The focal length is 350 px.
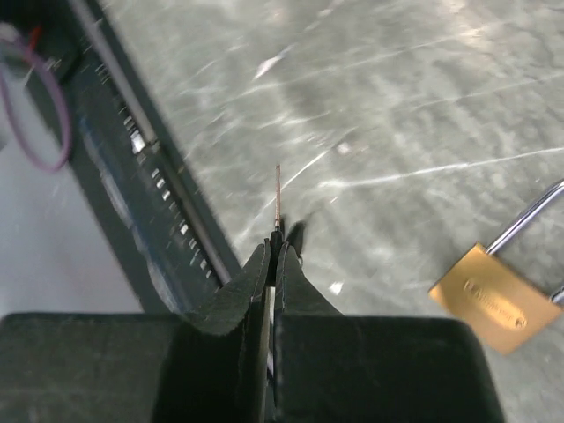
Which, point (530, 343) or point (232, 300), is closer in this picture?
point (232, 300)

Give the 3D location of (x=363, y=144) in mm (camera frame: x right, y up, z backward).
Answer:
(52, 44, -238)

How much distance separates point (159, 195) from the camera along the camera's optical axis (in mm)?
343

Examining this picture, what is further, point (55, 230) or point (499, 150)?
point (55, 230)

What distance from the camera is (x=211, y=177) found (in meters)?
0.309

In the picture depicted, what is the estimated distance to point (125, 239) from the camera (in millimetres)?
375

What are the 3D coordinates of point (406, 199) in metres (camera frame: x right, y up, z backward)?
(0.079, 0.007, -0.231)

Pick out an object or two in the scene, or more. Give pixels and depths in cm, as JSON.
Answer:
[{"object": "key", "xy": [278, 198], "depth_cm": 27.7}]

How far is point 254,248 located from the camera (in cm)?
30.0

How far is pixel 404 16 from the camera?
21.1 centimetres

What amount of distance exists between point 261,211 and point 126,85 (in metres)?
0.193

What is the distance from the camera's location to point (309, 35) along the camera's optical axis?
0.793 ft

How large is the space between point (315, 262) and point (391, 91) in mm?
136

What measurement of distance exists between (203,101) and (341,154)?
133 mm

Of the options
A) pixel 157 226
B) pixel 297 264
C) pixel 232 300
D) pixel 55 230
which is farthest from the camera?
pixel 55 230

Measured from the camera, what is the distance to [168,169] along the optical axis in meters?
0.335

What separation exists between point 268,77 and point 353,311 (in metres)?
0.190

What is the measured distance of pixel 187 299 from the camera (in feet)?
1.144
